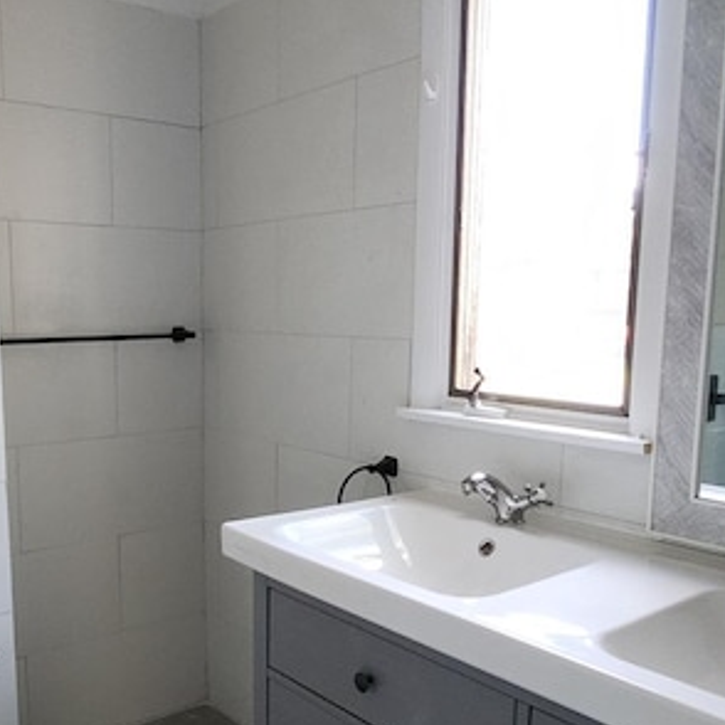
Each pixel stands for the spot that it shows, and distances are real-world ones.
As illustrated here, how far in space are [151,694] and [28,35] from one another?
75.8 inches

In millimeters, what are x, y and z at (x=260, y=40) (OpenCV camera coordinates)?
(-289, -852, 2253)

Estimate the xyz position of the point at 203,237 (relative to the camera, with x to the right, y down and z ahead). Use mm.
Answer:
(-494, -371, 2482)

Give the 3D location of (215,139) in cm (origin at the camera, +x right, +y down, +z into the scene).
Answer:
(-44, -64, 241)

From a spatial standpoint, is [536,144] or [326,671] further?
[536,144]

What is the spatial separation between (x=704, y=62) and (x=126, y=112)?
150 centimetres

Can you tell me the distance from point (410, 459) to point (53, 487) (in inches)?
40.0

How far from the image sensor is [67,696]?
225 cm

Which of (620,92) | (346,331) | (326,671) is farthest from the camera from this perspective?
(346,331)

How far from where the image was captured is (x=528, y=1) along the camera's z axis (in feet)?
5.96

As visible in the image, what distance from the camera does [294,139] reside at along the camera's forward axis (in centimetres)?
215

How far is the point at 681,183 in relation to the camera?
4.81ft

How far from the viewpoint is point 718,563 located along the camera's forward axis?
1.42m

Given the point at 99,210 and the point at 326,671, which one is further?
the point at 99,210

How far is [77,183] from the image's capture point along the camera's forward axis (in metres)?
2.21

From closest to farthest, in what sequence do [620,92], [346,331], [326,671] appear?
1. [326,671]
2. [620,92]
3. [346,331]

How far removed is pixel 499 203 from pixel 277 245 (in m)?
0.63

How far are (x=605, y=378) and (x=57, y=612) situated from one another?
1.58 meters

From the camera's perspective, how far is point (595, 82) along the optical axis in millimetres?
1702

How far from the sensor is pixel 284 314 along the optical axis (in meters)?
2.21

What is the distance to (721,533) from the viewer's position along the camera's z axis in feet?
4.63

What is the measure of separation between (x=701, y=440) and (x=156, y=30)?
1819mm
